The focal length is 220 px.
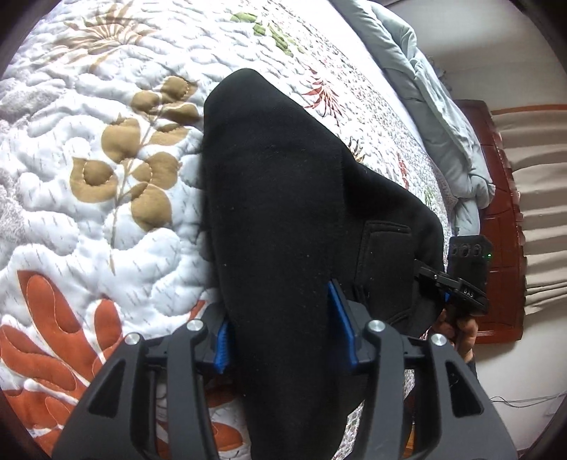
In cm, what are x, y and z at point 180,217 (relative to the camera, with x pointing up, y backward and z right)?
(0.8, -10.6, -5.5)

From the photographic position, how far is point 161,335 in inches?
3.49

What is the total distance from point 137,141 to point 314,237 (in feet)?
0.353

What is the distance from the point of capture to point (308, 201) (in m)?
0.105

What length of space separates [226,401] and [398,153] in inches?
20.35

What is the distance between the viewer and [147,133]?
9.3 centimetres

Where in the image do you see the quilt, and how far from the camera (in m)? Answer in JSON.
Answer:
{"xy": [106, 177], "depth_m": 0.078}

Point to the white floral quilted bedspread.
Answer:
(88,219)

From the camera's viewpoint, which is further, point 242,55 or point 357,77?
point 357,77

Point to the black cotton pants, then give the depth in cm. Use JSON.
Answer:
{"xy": [284, 198], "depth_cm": 10.1}

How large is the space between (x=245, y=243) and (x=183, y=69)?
0.131 m

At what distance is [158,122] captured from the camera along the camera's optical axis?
97 millimetres

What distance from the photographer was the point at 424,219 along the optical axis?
0.768 ft

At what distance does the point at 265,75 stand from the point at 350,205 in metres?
0.143

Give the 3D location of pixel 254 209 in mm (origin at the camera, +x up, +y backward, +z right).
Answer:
(10, -97, -14)

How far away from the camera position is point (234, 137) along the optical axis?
0.102 meters

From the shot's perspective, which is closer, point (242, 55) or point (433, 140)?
point (242, 55)

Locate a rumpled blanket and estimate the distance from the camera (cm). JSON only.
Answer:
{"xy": [436, 106], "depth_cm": 62.3}

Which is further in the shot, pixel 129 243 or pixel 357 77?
pixel 357 77

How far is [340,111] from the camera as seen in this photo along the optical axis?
0.845 ft

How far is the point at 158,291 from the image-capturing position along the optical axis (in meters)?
0.093

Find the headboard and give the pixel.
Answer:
(503, 212)
